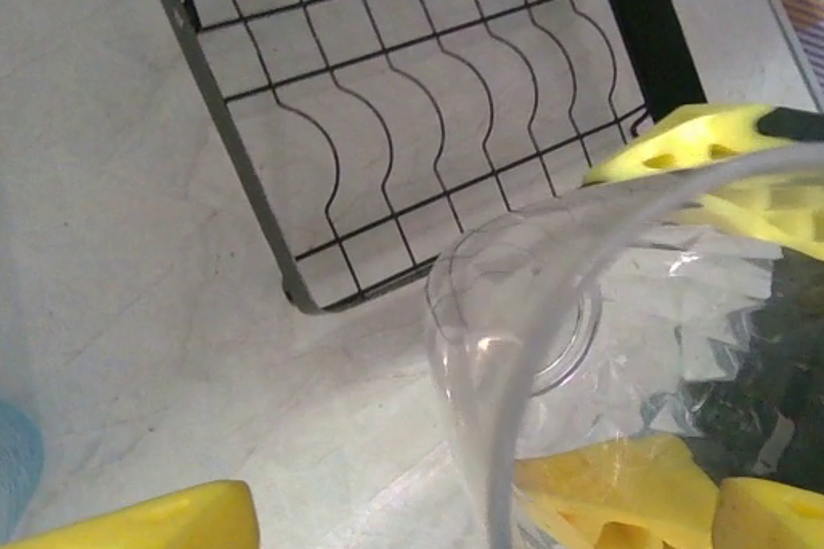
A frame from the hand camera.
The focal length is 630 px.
> How far to go forward till I'm level with the dish rack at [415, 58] in cm? Round it.
35
> For a straight-on approach to the dish rack, what lateral and vertical repositioning does the gripper need first in cm? Round it.
left by 4, up by 2
